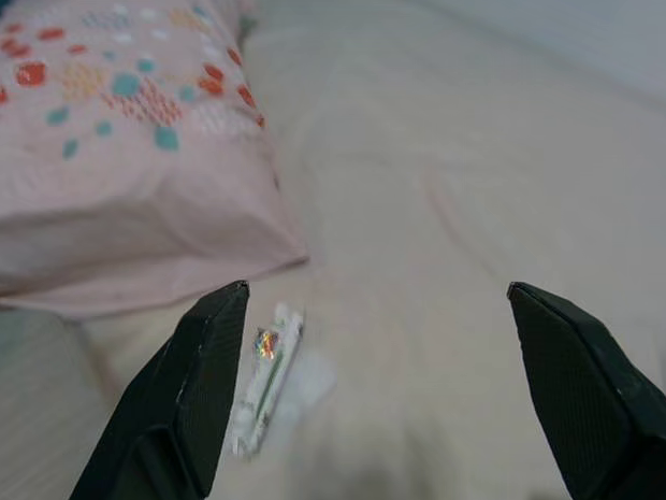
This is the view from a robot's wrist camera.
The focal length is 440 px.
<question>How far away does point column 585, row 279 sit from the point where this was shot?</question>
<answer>47.0 centimeters from the camera.</answer>
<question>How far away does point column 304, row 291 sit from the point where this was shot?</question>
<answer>46.5 centimeters from the camera.</answer>
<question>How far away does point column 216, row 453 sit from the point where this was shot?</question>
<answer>8.4 centimeters from the camera.</answer>
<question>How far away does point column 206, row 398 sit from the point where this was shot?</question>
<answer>8.0 centimeters from the camera.</answer>
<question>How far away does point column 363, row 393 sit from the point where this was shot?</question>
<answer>39.6 centimeters from the camera.</answer>
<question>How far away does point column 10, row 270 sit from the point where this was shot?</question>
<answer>41.7 centimeters from the camera.</answer>
